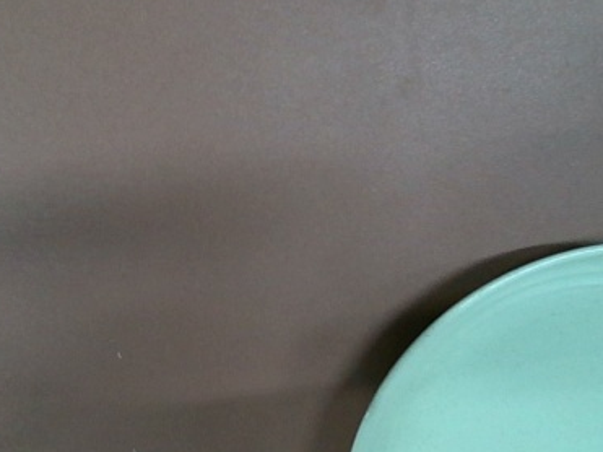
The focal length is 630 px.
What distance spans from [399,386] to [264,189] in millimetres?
87

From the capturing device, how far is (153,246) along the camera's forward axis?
23.6cm

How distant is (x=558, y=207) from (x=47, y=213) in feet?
0.625

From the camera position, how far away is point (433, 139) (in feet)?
0.767

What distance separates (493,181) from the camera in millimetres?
237

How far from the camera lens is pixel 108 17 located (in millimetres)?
224

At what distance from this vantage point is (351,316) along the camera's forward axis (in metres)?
0.242

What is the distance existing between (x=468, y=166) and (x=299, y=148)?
62 mm

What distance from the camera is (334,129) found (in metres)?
0.232

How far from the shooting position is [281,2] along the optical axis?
22.6 centimetres

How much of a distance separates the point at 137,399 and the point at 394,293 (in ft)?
0.359

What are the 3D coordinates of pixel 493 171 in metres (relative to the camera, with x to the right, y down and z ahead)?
(0.070, -0.019, 0.236)

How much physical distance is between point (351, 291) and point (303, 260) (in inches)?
0.87

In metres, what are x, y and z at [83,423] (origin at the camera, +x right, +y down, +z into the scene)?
(-0.088, 0.080, 0.244)

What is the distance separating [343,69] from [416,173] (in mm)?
46

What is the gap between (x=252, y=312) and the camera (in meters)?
0.240

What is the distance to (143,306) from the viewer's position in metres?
0.239

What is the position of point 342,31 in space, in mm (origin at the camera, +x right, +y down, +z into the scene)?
(14, -68, 228)
